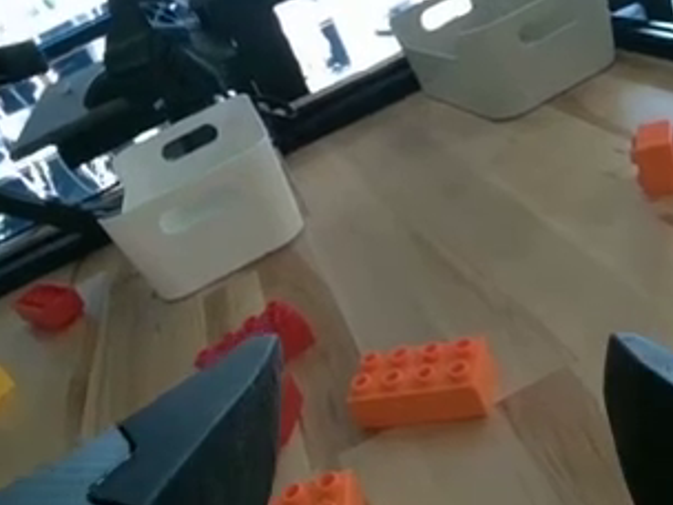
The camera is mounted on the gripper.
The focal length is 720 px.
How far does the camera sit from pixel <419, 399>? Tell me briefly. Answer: Maybe 32.0 cm.
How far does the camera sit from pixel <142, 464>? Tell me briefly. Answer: Maybe 6.8 cm.
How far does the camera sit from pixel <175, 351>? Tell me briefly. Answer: Maybe 48.7 cm.
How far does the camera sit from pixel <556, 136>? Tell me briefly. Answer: Maybe 52.1 cm.
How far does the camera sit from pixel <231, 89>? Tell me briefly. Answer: Maybe 72.9 cm.
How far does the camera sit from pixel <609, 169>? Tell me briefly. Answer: Maybe 44.8 cm.
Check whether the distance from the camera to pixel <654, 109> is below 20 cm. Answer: No.
